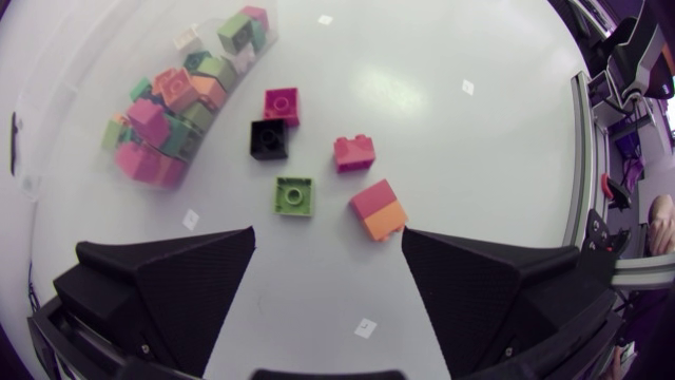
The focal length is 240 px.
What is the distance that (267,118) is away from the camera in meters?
0.21

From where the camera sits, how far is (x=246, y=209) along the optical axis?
21.2 cm

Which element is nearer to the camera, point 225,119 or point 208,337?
point 208,337

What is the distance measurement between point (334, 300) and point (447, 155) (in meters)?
0.18

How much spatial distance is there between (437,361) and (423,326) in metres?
0.05

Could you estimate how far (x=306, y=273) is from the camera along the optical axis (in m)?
0.20

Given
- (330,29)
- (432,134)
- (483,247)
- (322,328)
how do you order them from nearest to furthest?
(483,247) < (322,328) < (432,134) < (330,29)

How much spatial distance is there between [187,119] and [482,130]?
11.98 inches

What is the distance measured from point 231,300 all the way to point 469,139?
0.25 meters

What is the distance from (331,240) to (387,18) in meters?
0.28

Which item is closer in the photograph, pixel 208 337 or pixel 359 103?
pixel 208 337

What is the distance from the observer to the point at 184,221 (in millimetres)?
211

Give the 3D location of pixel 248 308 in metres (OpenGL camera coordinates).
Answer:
(-0.075, -0.129, -0.191)

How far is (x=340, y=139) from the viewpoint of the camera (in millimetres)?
195

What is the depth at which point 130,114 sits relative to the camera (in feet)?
0.39

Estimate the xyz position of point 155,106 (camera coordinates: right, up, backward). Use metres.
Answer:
(-0.129, 0.049, -0.140)

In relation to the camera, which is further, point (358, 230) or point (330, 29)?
point (330, 29)

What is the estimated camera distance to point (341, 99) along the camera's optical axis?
0.770 ft

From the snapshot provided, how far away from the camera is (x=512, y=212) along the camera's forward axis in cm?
20.4

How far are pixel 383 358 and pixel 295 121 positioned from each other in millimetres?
246

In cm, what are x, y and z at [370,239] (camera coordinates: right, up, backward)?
(3.8, -5.9, -20.4)

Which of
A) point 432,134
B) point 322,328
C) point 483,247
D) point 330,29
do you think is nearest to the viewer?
point 483,247

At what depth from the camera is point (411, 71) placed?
0.24 meters
